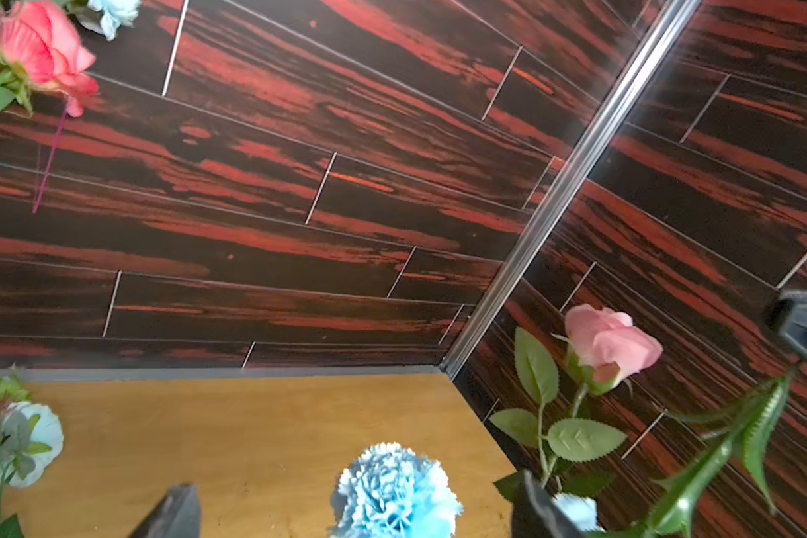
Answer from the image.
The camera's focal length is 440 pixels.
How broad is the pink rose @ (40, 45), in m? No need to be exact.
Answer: 0.05 m
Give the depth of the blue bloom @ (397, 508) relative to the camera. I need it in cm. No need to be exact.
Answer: 22 cm
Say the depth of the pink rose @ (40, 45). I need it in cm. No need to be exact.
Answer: 31 cm
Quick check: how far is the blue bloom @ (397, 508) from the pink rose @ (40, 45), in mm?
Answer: 363 mm
